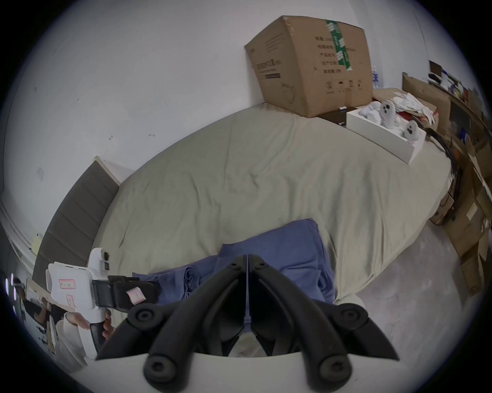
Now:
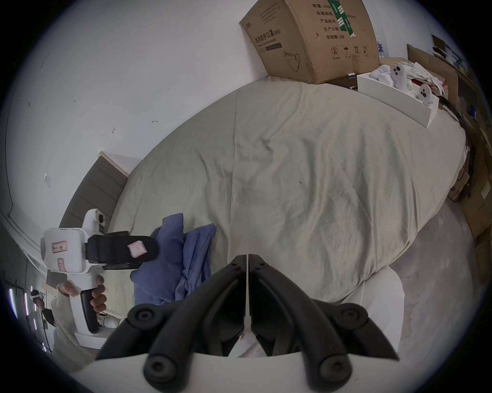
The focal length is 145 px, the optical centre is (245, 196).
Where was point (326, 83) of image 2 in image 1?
[318, 117]
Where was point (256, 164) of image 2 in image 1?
[243, 198]
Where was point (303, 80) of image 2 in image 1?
[295, 112]
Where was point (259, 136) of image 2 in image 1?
[248, 170]
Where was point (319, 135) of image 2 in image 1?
[302, 174]
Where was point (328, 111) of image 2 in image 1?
[314, 150]
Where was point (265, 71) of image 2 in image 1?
[262, 97]
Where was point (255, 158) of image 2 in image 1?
[242, 192]
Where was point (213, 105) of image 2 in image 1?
[209, 127]
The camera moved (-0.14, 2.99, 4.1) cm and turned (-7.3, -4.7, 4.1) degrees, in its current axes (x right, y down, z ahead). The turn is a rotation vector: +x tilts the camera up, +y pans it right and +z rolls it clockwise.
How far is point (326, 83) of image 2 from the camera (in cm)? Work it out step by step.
Match in image 1: (318, 117)
Lens distortion: too large to triangulate
Depth ≈ 42.6 cm
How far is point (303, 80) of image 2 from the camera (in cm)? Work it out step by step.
Match in image 1: (295, 112)
Lens distortion: too large to triangulate
Depth ≈ 51.9 cm
